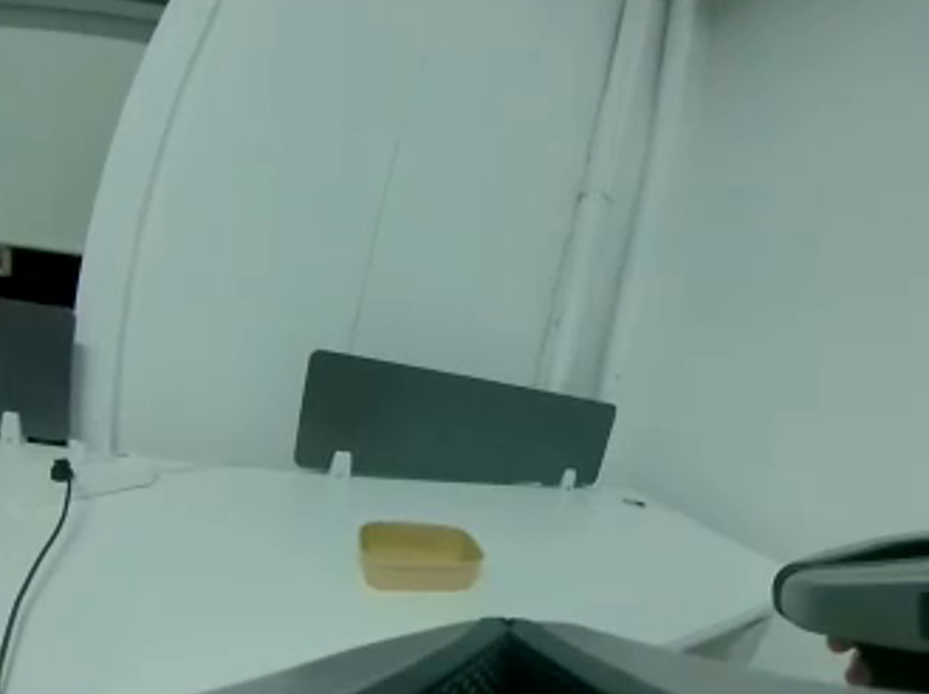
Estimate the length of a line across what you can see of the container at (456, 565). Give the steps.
True size ≈ 17.4 cm
Edge pixels: (362, 557), (481, 557)
Size in pixels = 481 − 362 = 119 px
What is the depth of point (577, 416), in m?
1.10
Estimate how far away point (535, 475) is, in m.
1.09
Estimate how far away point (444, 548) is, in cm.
63.7
